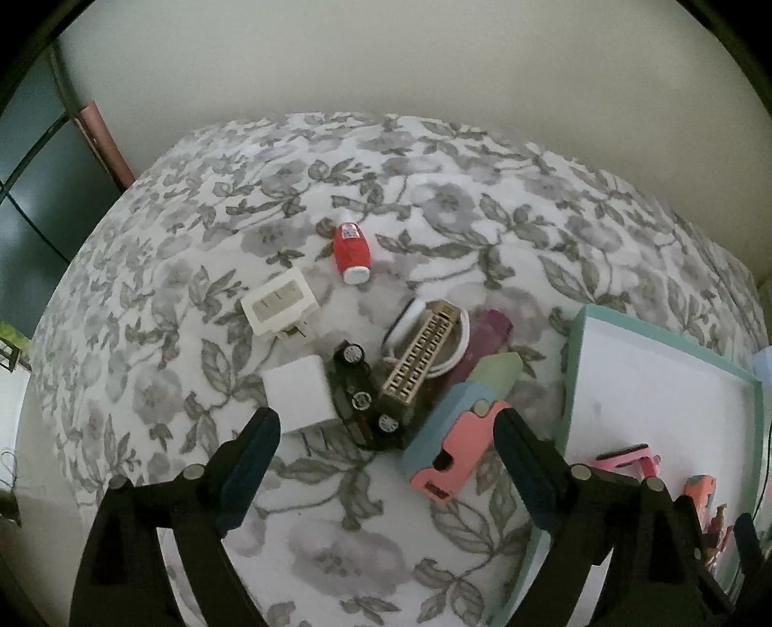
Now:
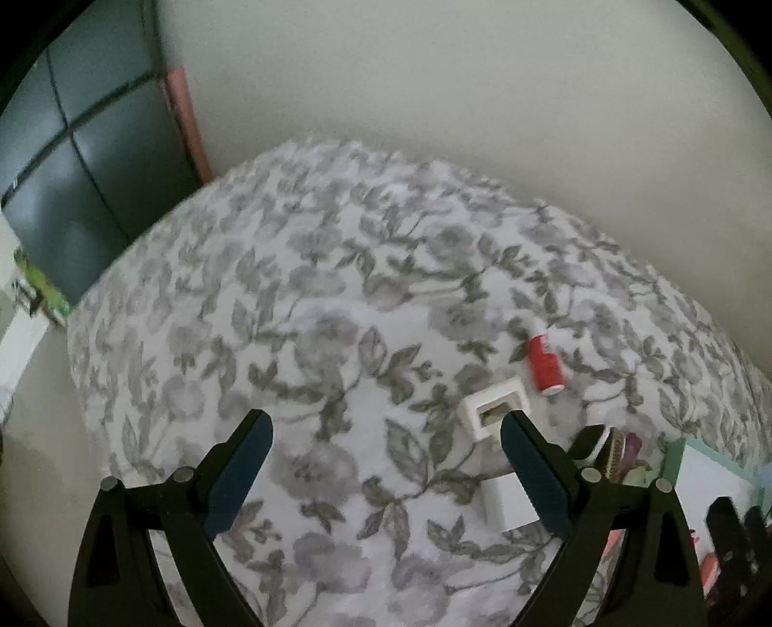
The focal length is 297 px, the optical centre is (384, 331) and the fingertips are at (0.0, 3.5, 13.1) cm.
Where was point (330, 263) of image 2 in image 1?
[185, 227]
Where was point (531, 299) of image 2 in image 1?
[354, 198]
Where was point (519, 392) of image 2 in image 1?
[298, 281]
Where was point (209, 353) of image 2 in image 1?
[105, 328]
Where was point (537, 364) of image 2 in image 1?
[338, 253]
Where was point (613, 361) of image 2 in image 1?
[459, 234]
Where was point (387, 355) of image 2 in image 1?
[207, 285]
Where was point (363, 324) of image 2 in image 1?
[196, 266]
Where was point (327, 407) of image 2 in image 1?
[166, 341]
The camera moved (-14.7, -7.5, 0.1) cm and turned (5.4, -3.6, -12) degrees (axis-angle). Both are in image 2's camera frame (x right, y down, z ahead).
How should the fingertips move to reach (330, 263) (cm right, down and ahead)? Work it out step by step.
Match in image 1: (185, 227)
Lens distortion: too large to triangulate
Depth by eye ~ 33.4 cm
Right of the camera ~ -6.2 cm
Down from the camera ~ -7.9 cm
Offset = (right, down, depth) - fingertips = (-6.2, -7.9, 33.4) - (0.0, 3.5, 13.1) = (-6.2, -11.4, 20.3) cm
If I closed now, would that point be between the fingertips? no
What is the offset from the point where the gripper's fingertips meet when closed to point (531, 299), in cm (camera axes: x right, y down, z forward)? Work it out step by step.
Match in image 1: (354, 198)
Lens distortion: too large to triangulate
Depth by eye ~ 29.2 cm
Right of the camera ~ 15.9 cm
Down from the camera ~ -3.5 cm
Offset = (right, down, depth) - fingertips = (15.9, -3.5, 29.2) - (0.0, 3.5, 13.1) = (15.9, -7.0, 16.1) cm
If I closed now, would that point be between the fingertips? no
